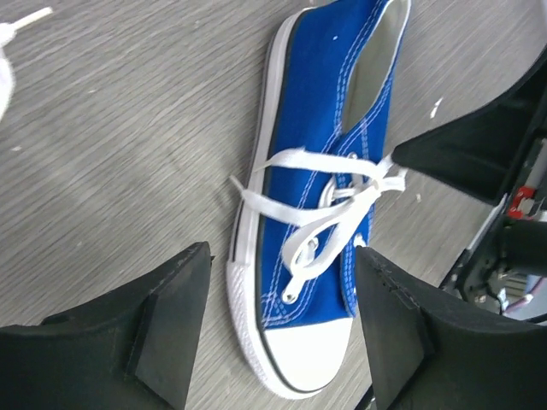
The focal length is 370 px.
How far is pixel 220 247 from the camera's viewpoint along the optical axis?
236mm

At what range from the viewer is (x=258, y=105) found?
0.245 m

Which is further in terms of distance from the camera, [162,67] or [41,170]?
[162,67]

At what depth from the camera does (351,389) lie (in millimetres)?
311

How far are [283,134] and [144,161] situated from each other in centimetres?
8.0

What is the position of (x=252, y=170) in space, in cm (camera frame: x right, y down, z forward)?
(-1.3, -2.2, 23.3)

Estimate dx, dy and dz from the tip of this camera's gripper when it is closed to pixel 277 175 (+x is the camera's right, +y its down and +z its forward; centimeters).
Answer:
(0.0, -3.6, 6.8)

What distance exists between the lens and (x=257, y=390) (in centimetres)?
25.8

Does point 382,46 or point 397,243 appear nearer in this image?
point 382,46

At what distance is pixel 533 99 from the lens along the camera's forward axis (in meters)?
0.204

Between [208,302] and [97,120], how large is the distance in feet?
0.406

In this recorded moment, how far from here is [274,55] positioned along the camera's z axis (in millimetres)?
231

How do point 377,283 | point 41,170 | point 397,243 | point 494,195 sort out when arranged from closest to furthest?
1. point 377,283
2. point 41,170
3. point 494,195
4. point 397,243

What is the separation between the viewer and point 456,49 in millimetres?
366

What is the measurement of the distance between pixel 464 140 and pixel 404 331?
0.198 meters

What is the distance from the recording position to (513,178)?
0.709 ft

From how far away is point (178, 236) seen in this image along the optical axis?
0.220 metres

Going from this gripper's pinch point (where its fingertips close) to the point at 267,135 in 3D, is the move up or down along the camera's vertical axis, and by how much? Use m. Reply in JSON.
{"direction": "up", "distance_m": 0.062}

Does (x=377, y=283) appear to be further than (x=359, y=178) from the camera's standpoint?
No

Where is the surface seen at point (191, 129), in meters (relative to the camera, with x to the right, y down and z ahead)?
(-0.049, -0.045, 0.221)

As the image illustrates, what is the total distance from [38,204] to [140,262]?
58 millimetres

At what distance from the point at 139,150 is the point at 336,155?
4.33 inches

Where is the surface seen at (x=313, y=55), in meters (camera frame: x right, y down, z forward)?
(0.023, -0.086, 0.212)

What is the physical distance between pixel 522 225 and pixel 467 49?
20.3 centimetres

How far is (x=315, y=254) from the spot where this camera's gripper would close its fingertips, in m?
0.070

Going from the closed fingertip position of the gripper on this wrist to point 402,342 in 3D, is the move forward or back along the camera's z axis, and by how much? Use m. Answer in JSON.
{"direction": "back", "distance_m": 0.068}

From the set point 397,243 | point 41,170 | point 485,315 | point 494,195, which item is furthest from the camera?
point 397,243
